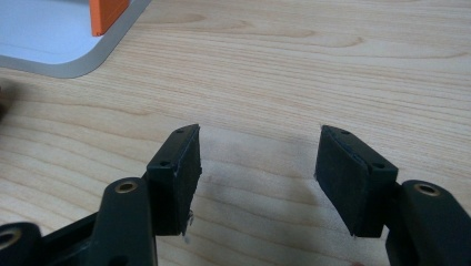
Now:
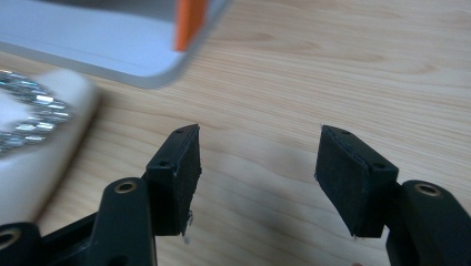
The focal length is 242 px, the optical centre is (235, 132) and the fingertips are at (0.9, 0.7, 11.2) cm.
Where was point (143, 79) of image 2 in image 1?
[56, 67]
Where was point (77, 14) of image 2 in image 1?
out of view
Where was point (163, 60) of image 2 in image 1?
[80, 46]
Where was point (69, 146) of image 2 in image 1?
out of view
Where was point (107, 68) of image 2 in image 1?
[10, 56]
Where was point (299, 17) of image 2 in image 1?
out of view
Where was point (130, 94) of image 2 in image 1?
[42, 85]
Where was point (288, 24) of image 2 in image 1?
[221, 4]
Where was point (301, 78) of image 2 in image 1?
[232, 57]
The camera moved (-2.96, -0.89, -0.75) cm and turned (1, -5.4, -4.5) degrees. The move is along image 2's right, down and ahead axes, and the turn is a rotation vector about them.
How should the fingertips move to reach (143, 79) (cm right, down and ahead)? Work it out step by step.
Match in image 1: (56, 67)
Lens distortion: small
Corrected for the turn = (56, 67) rotated by (-1, 5.4, 4.5) degrees = (95, 63)
Disparity in x = 95 - 143 = -48 px
Pixels from centre = 95 - 235 = -140 px
Depth = (focal length * move right - pixels from centre * move ahead) / disparity = (242 * (-2.96) - (-140) * (-0.75)) / (-48) = (-716.32 - 105) / (-48) = -821.32 / (-48) = 17.1 cm
Right of the camera = (x - centre x) * depth / focal length = (143 - 235) * 17.1 / 242 = -6.5 cm
Down from the camera = (y - centre y) * depth / focal length = (79 - 132) * 17.1 / 242 = -3.7 cm
From the fingertips = (right, down, depth) - fingertips = (-6.5, -3.7, 17.1) - (0.9, 0.7, 11.2) = (-7.4, -4.4, 5.9) cm
Between the fingers? no
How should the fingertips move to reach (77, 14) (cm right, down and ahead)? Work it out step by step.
Match in image 1: out of view, so can't triangulate
Depth by eye ≈ 21.2 cm
Right of the camera ≈ -14.0 cm
Down from the camera ≈ -10.5 cm
From the fingertips = (right, down, depth) - fingertips = (-14.0, -10.5, 21.2) - (0.9, 0.7, 11.2) = (-14.9, -11.2, 10.0) cm
Between the fingers? no
